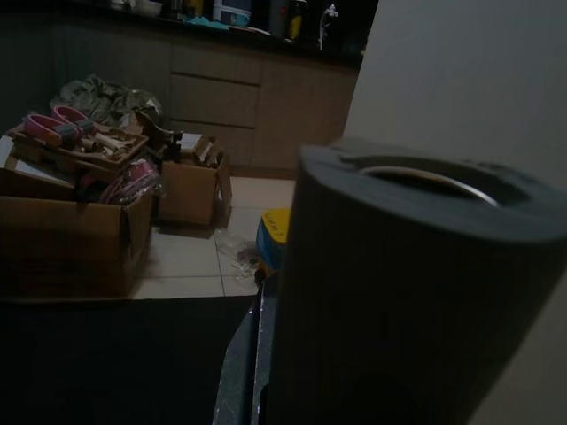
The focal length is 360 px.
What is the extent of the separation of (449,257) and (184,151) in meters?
1.408

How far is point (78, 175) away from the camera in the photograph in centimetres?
102.8

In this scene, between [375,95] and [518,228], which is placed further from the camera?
[375,95]

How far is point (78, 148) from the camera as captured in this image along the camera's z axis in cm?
104.8

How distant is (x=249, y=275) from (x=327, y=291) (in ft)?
4.119

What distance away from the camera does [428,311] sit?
6.5 centimetres

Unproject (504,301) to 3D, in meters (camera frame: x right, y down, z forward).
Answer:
(0.042, 0.018, 0.067)

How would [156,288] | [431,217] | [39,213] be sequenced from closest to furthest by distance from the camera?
[431,217], [39,213], [156,288]

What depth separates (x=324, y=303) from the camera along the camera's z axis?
0.240ft

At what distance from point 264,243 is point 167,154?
56.1cm

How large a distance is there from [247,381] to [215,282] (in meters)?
1.192

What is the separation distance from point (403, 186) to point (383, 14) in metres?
1.027

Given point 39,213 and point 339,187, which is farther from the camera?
point 39,213

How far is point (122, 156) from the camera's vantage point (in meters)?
1.065

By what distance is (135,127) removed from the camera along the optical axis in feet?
4.666

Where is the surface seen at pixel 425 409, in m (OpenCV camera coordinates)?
(0.030, 0.043, 0.075)

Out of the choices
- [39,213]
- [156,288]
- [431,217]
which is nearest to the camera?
[431,217]

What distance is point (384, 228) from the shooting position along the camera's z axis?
0.063m

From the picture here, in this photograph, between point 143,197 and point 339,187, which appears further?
point 143,197

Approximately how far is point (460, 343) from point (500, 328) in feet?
0.035

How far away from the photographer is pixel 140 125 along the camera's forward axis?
4.703ft

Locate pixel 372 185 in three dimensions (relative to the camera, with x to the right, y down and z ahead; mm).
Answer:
(17, -4, 70)

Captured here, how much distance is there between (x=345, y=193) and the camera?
0.066 metres
